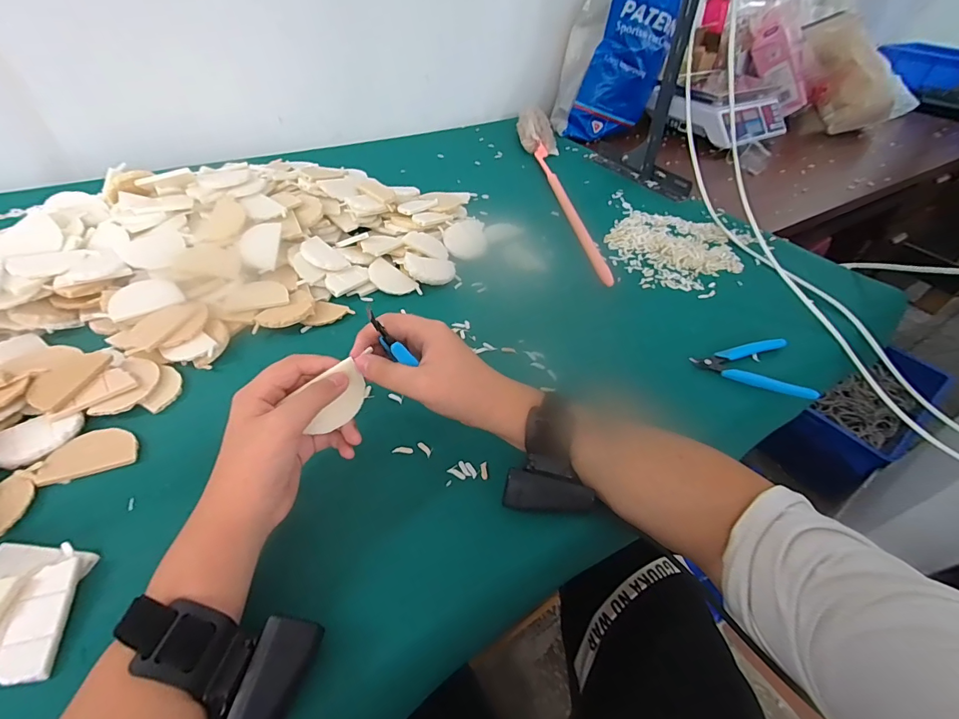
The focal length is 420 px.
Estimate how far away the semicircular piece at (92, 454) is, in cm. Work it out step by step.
Edges: (34, 473), (138, 444)
Real size ≈ 9.4 cm
Apparent size = sqrt((138 - 34)^2 + (473 - 444)^2) = 108 px
Depth = focal length * real size / apparent size = 420 * 9.4 / 108 = 36.6 cm
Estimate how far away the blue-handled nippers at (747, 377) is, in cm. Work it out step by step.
Edges: (690, 361), (821, 394)
Real size ≈ 15.5 cm
Apparent size = sqrt((821 - 690)^2 + (394 - 361)^2) = 135 px
Depth = focal length * real size / apparent size = 420 * 15.5 / 135 = 48.2 cm
